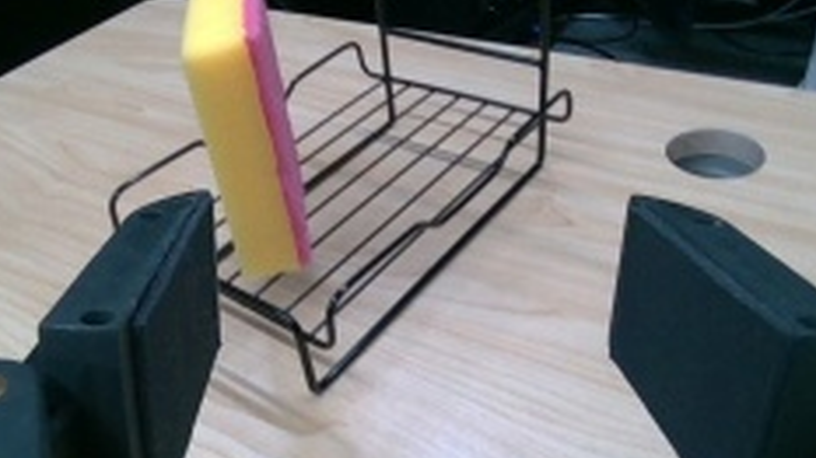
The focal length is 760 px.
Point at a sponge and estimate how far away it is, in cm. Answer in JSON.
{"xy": [229, 64], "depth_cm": 26.8}
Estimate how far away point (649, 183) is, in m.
0.400
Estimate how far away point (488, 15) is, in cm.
174.2
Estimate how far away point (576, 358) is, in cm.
31.7
